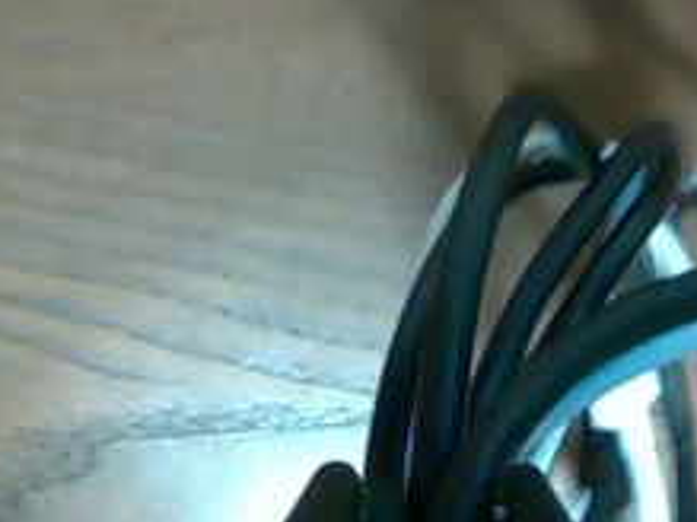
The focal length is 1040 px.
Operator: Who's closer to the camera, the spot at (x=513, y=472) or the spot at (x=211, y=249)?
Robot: The spot at (x=513, y=472)
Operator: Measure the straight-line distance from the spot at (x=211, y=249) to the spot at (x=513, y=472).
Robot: Approx. 15.2 cm
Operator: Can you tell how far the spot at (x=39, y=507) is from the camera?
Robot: Approx. 24.5 cm
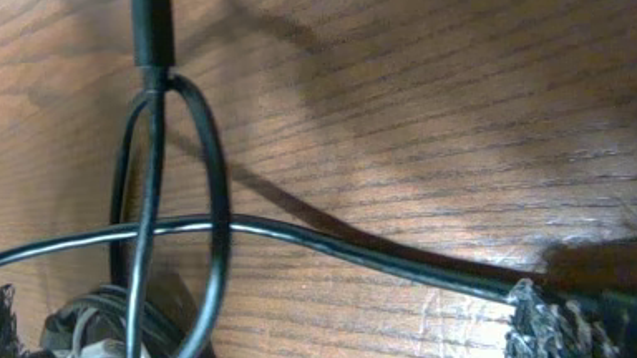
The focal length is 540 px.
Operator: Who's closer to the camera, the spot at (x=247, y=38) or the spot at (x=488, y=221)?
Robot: The spot at (x=488, y=221)
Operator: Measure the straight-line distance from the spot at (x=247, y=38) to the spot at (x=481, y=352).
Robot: Approx. 9.4 cm
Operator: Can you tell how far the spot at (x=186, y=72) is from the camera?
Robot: Approx. 16.2 cm
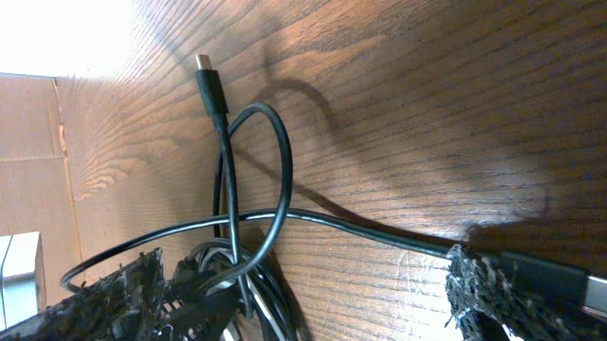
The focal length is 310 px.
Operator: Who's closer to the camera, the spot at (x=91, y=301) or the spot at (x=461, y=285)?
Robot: The spot at (x=91, y=301)
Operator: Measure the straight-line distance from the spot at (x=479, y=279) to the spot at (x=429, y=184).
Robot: Approx. 3.5 cm
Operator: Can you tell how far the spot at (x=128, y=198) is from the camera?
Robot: Approx. 39.3 cm
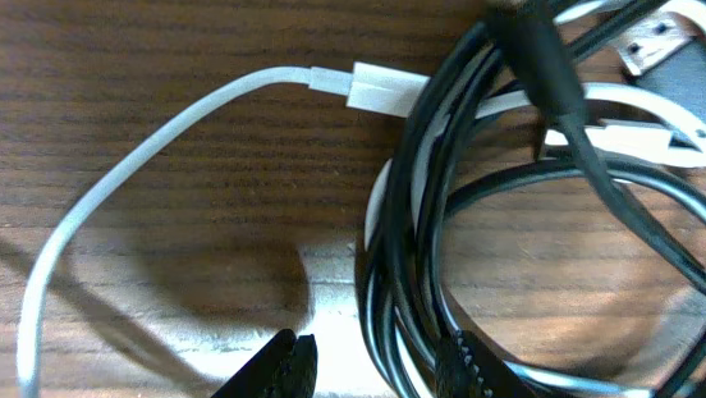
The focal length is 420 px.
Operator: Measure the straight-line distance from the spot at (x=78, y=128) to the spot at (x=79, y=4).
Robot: Approx. 2.3 cm
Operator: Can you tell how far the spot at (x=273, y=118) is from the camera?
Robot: Approx. 9.0 cm
